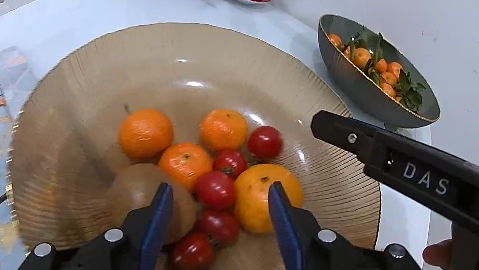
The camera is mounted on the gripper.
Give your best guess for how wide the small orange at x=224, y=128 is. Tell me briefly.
About 43 mm, judging by the image.
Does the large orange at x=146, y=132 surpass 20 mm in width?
yes
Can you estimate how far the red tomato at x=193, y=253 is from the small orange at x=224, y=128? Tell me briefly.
It's about 108 mm.
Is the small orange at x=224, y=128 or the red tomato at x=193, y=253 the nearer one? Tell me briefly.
It's the red tomato.
